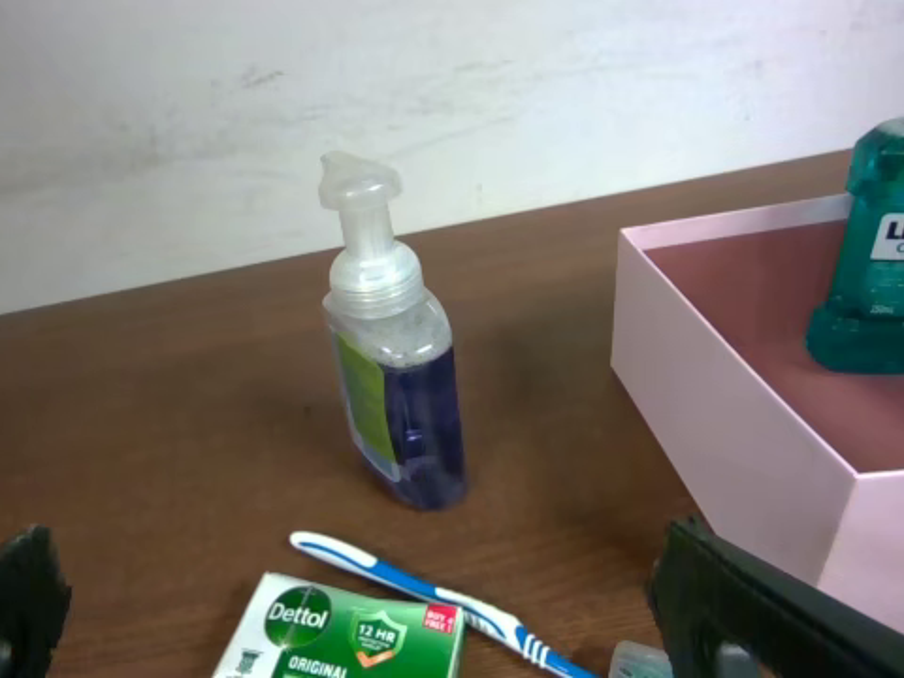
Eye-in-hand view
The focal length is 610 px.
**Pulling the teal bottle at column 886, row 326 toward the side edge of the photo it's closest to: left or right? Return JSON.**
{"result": "right"}

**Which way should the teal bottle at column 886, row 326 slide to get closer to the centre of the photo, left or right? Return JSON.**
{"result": "left"}

